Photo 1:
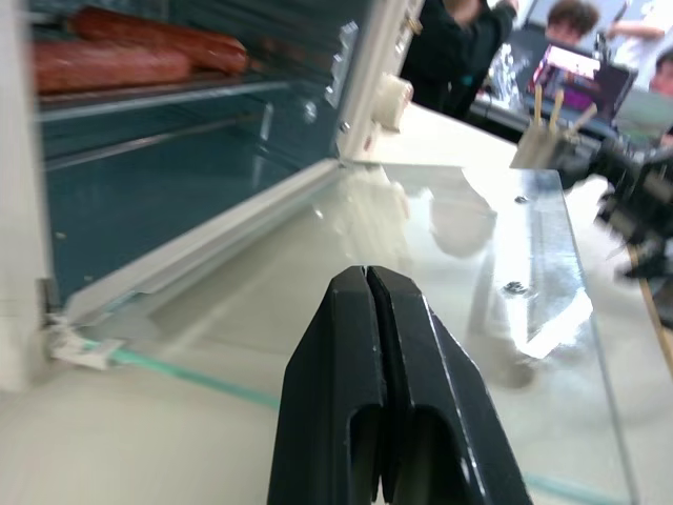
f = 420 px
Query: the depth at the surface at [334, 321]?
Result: 69 millimeters
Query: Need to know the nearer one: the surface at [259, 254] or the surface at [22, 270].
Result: the surface at [22, 270]
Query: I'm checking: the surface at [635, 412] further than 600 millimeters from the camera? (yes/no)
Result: no
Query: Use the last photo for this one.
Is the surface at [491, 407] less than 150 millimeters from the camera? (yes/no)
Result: yes
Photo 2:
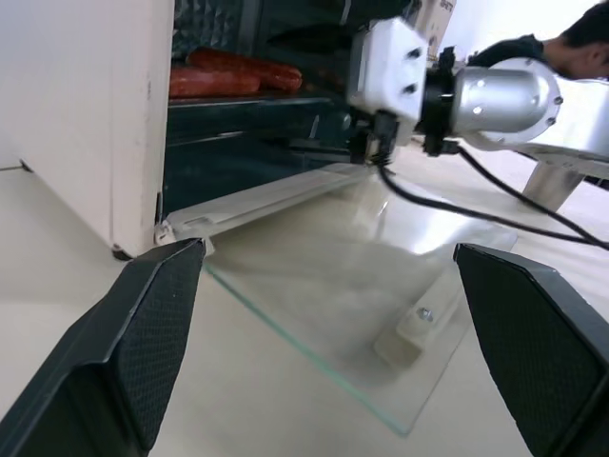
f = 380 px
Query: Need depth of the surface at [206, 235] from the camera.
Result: 209 millimeters
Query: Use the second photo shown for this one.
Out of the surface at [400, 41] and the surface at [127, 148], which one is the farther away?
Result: the surface at [400, 41]
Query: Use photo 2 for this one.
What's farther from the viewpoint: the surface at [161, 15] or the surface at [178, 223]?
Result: the surface at [178, 223]
